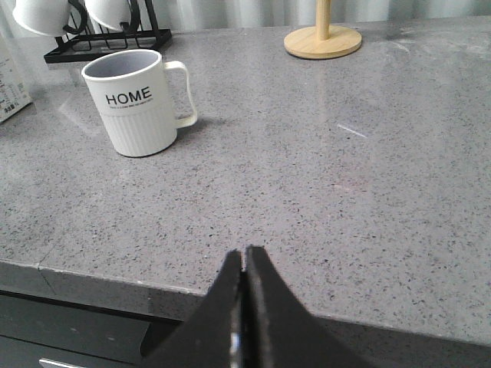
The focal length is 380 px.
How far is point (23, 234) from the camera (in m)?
0.347
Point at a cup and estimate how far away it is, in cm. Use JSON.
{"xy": [126, 80], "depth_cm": 37.0}
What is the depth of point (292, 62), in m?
0.606
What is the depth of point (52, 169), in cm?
43.1
